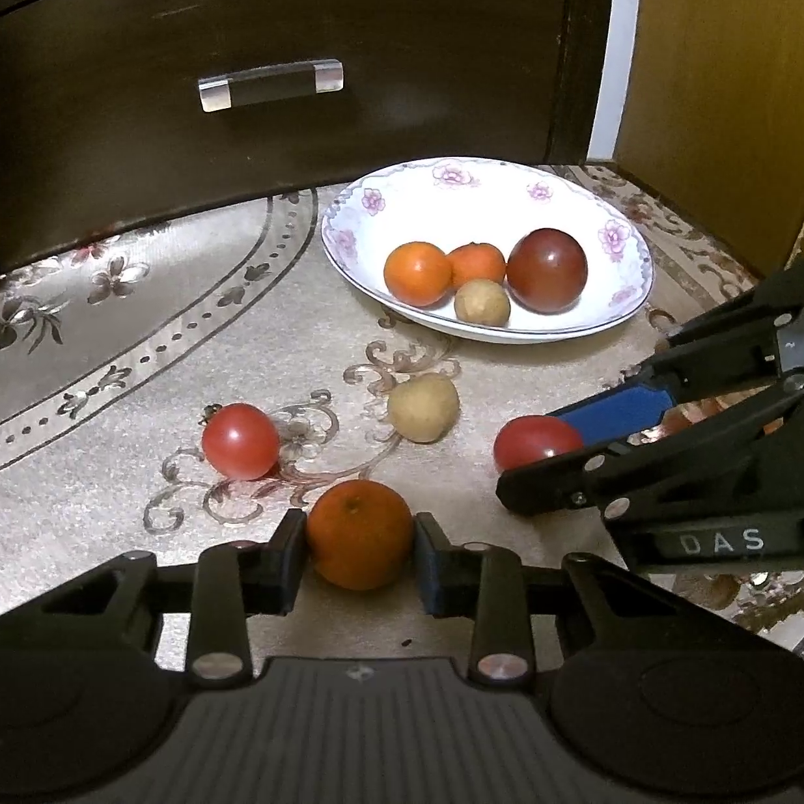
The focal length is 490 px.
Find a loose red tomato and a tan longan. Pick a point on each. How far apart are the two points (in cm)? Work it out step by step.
Loose red tomato: pixel (241, 441), depth ≈ 16.9 cm
Tan longan: pixel (424, 407), depth ≈ 17.9 cm
Offset in the image plane ≈ 6.7 cm
Depth offset = 17.9 − 16.9 = 1.0 cm
Distance = √(offset in the image plane² + depth offset²) = √(6.7² + 1.0²) = 6.8 cm
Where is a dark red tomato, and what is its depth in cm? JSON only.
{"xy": [547, 271], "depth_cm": 20.7}
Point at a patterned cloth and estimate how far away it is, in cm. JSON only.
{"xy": [95, 349], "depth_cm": 23.3}
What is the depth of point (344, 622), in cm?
14.6
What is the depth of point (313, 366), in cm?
22.0
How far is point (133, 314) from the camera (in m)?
0.249
